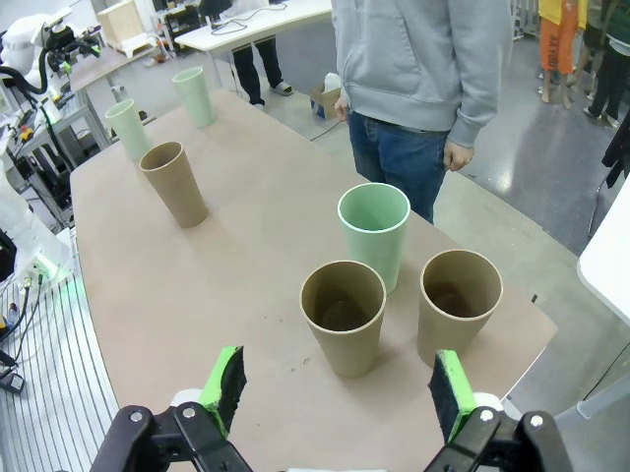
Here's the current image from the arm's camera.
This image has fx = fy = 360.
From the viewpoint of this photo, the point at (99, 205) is 31.7 inches away.
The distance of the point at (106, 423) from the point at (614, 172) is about 102.9 inches.
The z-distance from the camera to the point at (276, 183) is 29.0 inches.
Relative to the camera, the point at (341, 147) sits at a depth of 92.6 inches.
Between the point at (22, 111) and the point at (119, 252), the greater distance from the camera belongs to the point at (22, 111).
